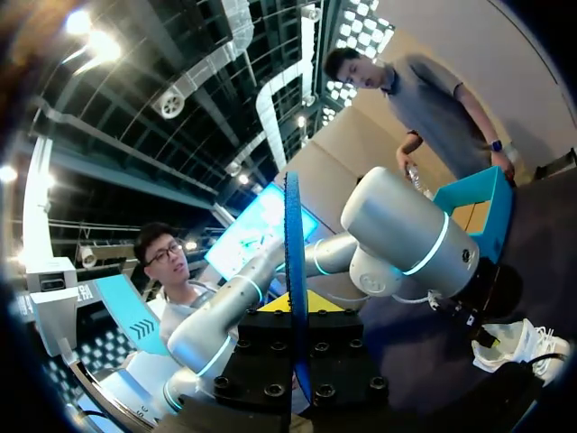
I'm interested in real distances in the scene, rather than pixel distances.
point-to-point distance the spot at pixel (196, 92)–the spot at pixel (233, 156): 3.09 m.
point-to-point distance the spot at pixel (270, 123)–the spot at pixel (232, 142): 1.56 m.
point-to-point distance the spot at pixel (419, 361)–the spot at pixel (374, 181): 0.53 m.
depth to the spot at pixel (232, 142): 6.16 m.
